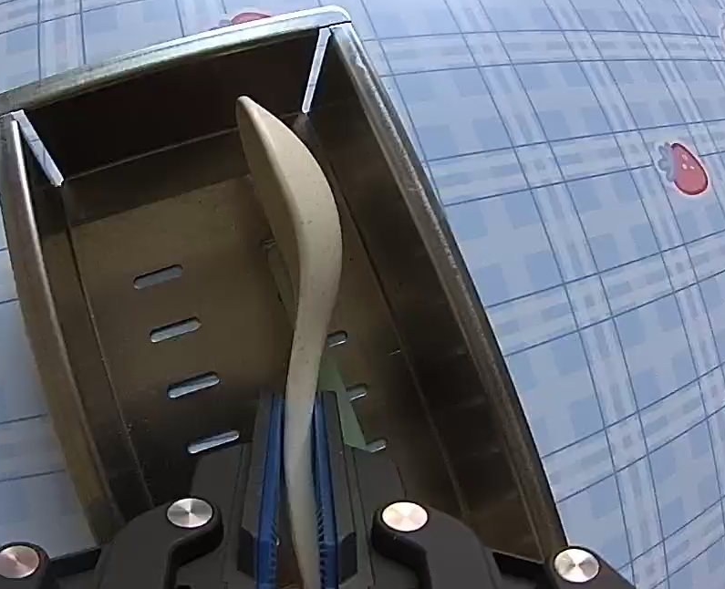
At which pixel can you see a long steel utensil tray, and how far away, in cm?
(418,240), 13.0 cm

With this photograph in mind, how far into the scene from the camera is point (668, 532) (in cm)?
16.9

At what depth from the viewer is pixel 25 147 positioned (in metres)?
0.11

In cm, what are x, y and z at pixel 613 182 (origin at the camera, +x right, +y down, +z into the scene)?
(9.6, -4.0, 19.5)

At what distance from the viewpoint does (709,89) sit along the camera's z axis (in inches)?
8.99

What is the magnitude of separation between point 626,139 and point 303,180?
0.15 m

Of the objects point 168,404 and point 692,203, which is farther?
point 692,203

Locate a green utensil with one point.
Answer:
[345, 413]

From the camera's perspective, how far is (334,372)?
14.3 centimetres

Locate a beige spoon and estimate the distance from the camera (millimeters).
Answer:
[304,222], 117 millimeters

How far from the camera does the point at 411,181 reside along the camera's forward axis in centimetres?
12.9

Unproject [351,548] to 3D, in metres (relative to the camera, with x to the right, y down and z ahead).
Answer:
(-0.001, 0.038, 0.078)

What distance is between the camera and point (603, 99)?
0.672 ft

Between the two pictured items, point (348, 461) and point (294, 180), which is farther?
point (294, 180)

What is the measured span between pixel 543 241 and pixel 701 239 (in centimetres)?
8.3

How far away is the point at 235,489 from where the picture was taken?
88 millimetres

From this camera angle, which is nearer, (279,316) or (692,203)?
(279,316)

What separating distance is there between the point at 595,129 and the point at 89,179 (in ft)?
0.60

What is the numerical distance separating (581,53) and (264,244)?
158 millimetres

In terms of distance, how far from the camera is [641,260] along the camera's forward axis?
0.19 metres
